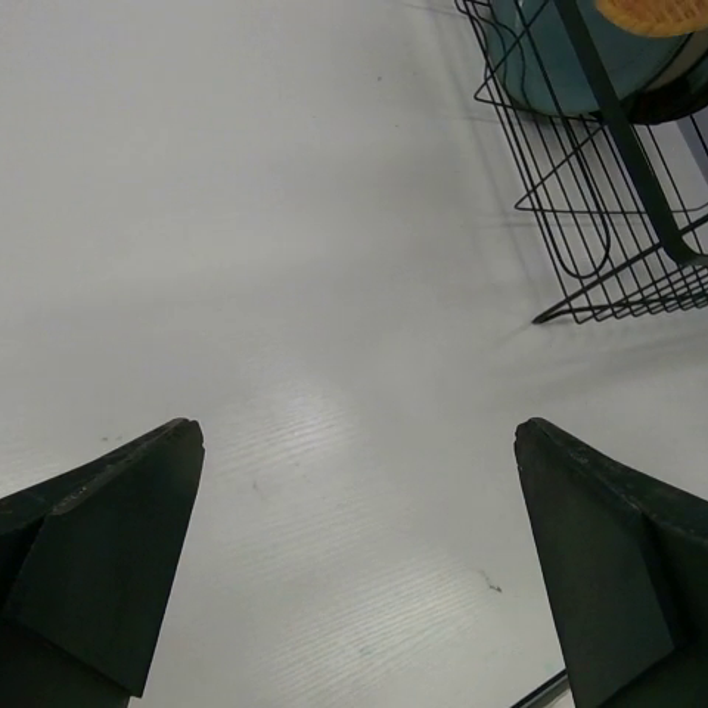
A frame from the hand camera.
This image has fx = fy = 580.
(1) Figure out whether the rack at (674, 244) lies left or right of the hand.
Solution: Right.
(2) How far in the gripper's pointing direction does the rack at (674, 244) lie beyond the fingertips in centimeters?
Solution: 20.4 centimetres.
